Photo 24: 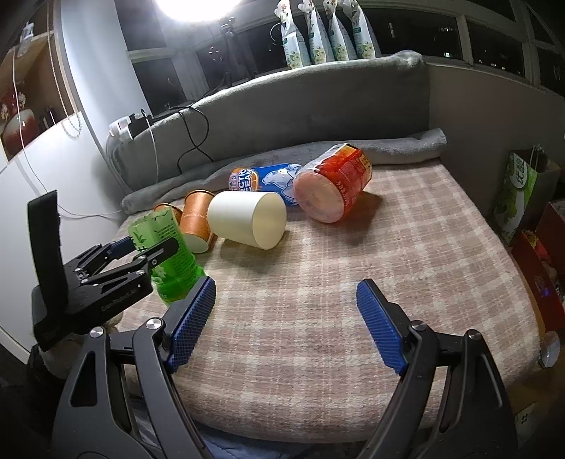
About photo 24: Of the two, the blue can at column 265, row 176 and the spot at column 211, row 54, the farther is the spot at column 211, row 54.
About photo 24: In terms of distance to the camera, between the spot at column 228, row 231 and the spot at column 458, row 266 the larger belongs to the spot at column 228, row 231.
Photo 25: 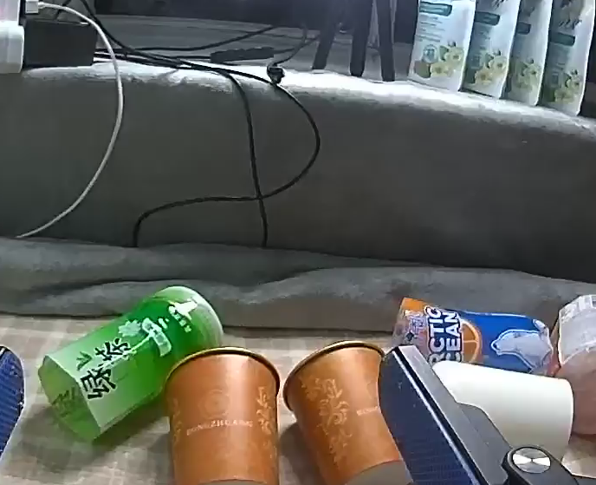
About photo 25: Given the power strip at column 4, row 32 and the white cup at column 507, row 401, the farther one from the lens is the power strip.
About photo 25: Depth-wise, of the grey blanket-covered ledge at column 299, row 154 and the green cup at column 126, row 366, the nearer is the green cup.
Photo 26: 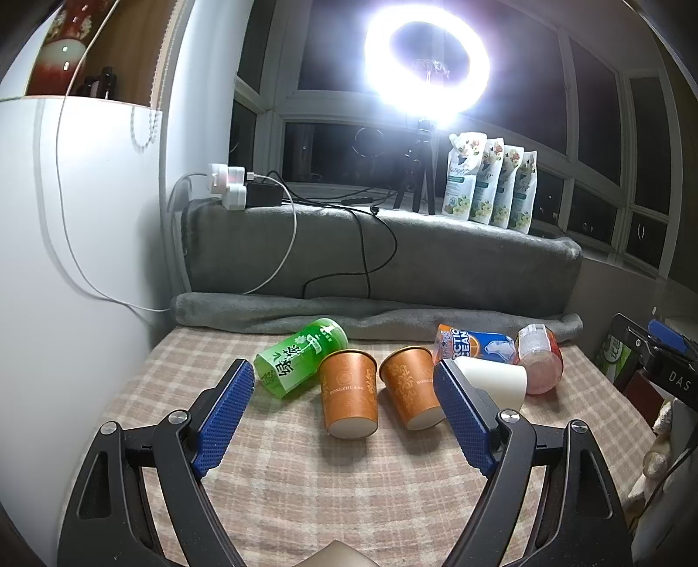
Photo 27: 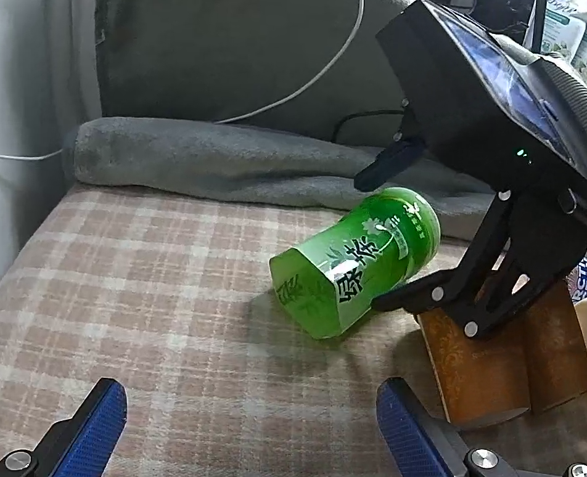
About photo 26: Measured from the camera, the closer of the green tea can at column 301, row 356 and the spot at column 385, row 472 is the spot at column 385, row 472.
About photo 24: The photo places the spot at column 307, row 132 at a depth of 397 mm.
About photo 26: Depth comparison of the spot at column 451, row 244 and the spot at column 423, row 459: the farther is the spot at column 451, row 244.
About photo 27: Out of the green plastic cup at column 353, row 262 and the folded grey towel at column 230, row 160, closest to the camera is the green plastic cup.
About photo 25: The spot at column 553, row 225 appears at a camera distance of 500 mm.
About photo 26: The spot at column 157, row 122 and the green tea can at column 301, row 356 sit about 460 mm from each other.
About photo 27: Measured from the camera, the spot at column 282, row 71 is 298 mm away.
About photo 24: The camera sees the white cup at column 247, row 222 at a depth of 248 mm.
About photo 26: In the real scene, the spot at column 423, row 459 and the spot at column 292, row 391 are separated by 177 mm, point to point.
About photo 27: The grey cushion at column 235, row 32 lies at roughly 274 mm from the camera.
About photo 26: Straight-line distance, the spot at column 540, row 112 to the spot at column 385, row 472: 1633 mm.
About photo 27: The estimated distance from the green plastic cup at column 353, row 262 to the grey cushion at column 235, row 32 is 208 mm.
